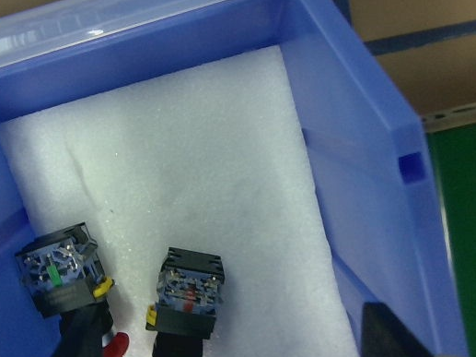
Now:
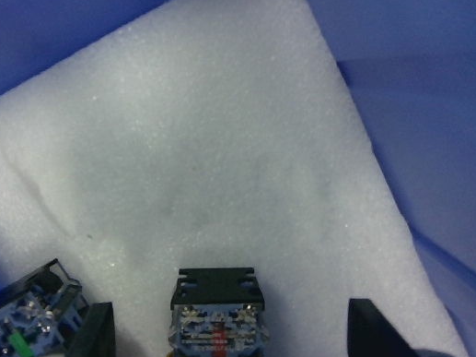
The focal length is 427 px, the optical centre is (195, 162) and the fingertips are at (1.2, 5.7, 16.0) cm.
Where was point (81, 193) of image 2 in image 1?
[112, 179]
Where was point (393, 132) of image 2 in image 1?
[328, 183]
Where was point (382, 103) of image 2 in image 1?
[324, 162]
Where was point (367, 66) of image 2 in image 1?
[318, 137]
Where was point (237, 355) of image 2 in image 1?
[200, 309]
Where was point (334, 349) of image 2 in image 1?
[266, 327]
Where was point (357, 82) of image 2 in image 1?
[311, 145]
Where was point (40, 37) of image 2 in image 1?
[115, 72]
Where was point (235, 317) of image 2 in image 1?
[204, 283]
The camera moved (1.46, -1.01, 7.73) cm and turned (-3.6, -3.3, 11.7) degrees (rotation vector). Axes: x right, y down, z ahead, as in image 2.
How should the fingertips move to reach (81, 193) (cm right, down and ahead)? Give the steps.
In image 1: (112, 179)
Lens distortion: small
Corrected for the turn = (112, 179) rotated by (3.6, 3.3, -11.7) degrees = (140, 166)
Shift in x = 140 - 81 = 59 px
Pixels from centre = 140 - 195 = -55 px
Depth = (focal length * move right - pixels from centre * move ahead) / shift = (427 * 1.46 - (-55) * 7.73) / 59 = (623.42 - (-425.15)) / 59 = 1048.57 / 59 = 17.8 cm
Right of the camera = (x - centre x) * depth / focal length = (81 - 195) * 17.8 / 427 = -4.8 cm
Down from the camera = (y - centre y) * depth / focal length = (193 - 162) * 17.8 / 427 = 1.3 cm
Offset = (right, down, depth) - fingertips = (-4.8, 1.3, 17.8) - (1.2, 5.7, 16.0) = (-6.0, -4.4, 1.8) cm
If I closed now, would that point be between the fingertips? no
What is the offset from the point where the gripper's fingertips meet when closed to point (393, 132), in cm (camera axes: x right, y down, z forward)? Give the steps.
In image 1: (328, 183)
Lens distortion: small
Corrected for the turn = (328, 183) rotated by (3.6, 3.3, -11.7) degrees = (354, 126)
Shift in x = 354 - 393 = -39 px
Pixels from centre = 354 - 195 = 159 px
Depth = (focal length * move right - pixels from centre * move ahead) / shift = (427 * 1.46 - 159 * 7.73) / (-39) = (623.42 - 1229.07) / (-39) = -605.65 / (-39) = 15.5 cm
Right of the camera = (x - centre x) * depth / focal length = (393 - 195) * 15.5 / 427 = 7.2 cm
Down from the camera = (y - centre y) * depth / focal length = (132 - 162) * 15.5 / 427 = -1.1 cm
Offset = (right, down, depth) - fingertips = (7.2, -1.1, 15.5) - (1.2, 5.7, 16.0) = (6.0, -6.8, -0.5) cm
If I closed now, would that point be between the fingertips? no
